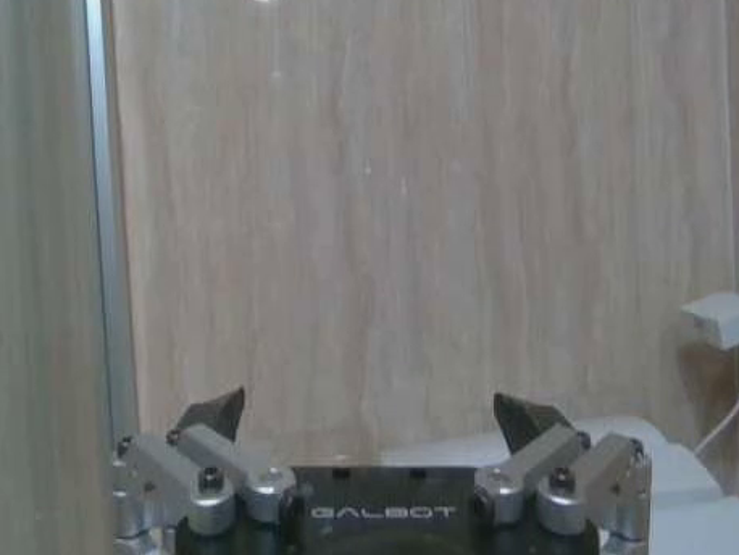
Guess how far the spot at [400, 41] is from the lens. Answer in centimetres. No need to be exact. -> 88
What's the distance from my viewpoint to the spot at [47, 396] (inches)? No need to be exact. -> 26
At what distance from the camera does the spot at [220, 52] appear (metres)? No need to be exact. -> 0.83
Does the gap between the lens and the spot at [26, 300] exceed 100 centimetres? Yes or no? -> No
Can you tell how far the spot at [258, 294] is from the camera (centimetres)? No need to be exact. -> 87
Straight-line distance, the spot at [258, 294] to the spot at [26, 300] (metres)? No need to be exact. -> 0.34
